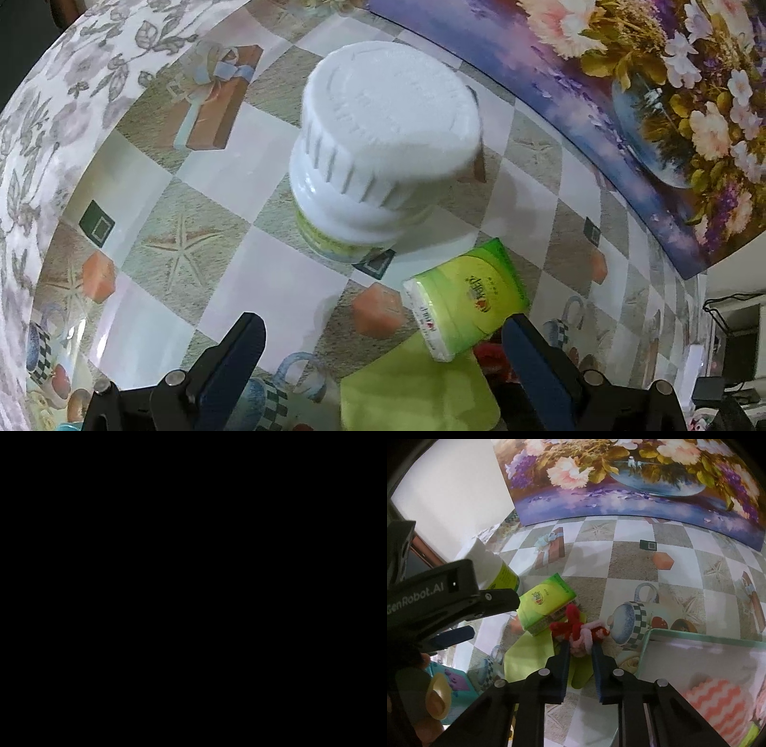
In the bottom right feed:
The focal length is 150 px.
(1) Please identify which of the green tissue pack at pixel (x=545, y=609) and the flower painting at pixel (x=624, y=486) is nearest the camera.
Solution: The green tissue pack
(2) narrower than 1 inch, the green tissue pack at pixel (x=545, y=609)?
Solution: No
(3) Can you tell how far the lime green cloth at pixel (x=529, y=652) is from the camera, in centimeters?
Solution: ~14.9 centimeters
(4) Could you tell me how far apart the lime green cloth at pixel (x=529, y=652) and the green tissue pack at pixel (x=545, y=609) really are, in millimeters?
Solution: ~53 millimeters
